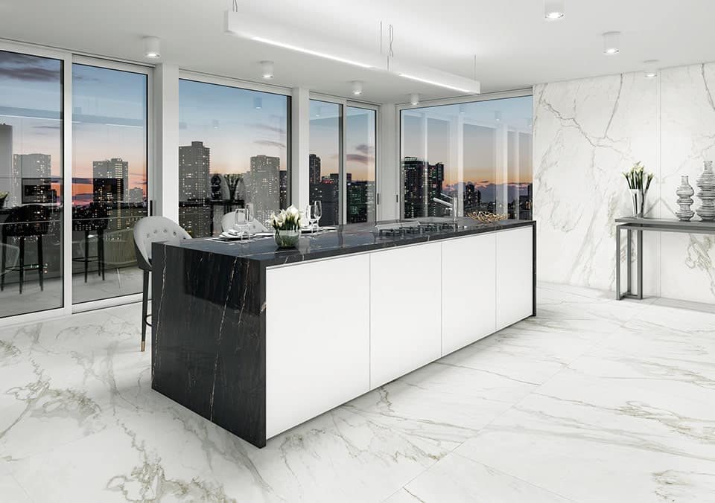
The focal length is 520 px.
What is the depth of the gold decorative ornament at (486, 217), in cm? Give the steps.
Edge pixels: (467, 215), (505, 219)
Actual span ≈ 34.8 cm
Span in the image = √((505 - 467)² + (219 - 215)²) = 38 px
Distance from the camera = focal length · actual span / span in the image = 520 · 34.8 / 38 = 476.2 cm
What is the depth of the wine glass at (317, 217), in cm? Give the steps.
Edge pixels: (317, 200), (317, 230)
Actual span ≈ 20.9 cm
Span in the image = 230 - 200 = 30 px
Distance from the camera = focal length · actual span / span in the image = 520 · 20.9 / 30 = 362.3 cm
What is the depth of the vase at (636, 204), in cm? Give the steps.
Edge pixels: (636, 188), (640, 217)
Actual span ≈ 31.7 cm
Span in the image = √((640 - 636)² + (217 - 188)²) = 29 px
Distance from the camera = focal length · actual span / span in the image = 520 · 31.7 / 29 = 568.4 cm
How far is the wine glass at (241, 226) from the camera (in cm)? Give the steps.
Edge pixels: (240, 208), (242, 239)
Actual span ≈ 17.9 cm
Span in the image = √((242 - 240)² + (239 - 208)²) = 31 px
Distance from the camera = focal length · actual span / span in the image = 520 · 17.9 / 31 = 300.3 cm
